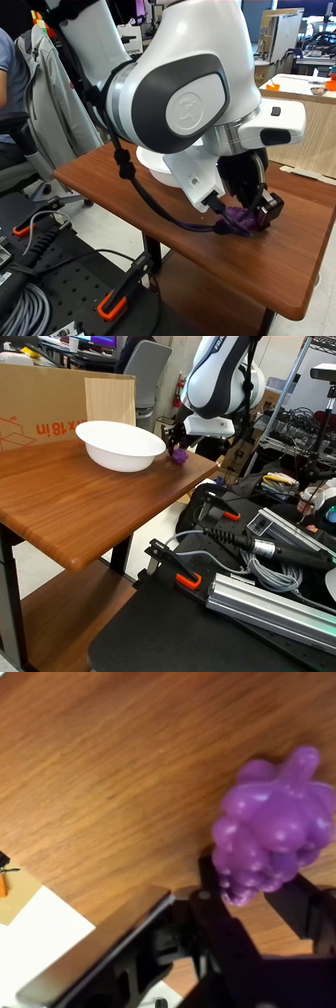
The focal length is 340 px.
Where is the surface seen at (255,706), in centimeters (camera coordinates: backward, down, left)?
(-12.1, -4.8, -3.1)

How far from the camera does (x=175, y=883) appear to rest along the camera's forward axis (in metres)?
0.14

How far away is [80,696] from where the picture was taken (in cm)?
12.7

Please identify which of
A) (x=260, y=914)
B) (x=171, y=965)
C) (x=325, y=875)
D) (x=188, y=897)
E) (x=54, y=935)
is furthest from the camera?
(x=54, y=935)

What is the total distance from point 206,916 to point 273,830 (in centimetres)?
3.8

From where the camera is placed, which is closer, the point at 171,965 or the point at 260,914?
the point at 171,965

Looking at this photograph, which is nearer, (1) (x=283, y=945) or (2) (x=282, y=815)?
(2) (x=282, y=815)

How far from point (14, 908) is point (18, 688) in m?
1.24

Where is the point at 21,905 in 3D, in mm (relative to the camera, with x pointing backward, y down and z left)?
(-1224, 229, 507)

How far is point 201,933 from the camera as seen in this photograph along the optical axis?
9.8 cm

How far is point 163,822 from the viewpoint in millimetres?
159

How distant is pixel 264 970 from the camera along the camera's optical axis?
79 millimetres

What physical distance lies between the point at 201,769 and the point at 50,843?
0.09 metres

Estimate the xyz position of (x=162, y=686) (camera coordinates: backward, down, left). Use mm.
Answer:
(-121, -54, 2)

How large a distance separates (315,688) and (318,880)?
2.99 inches

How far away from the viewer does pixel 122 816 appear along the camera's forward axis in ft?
0.52

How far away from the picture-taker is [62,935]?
156.5cm

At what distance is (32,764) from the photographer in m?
0.15

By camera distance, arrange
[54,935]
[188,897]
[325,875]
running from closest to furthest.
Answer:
[188,897] < [325,875] < [54,935]

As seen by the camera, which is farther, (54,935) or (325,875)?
(54,935)

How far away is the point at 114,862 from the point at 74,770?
53 millimetres

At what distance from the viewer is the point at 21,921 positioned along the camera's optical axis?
5.012ft

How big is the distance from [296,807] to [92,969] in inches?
3.34
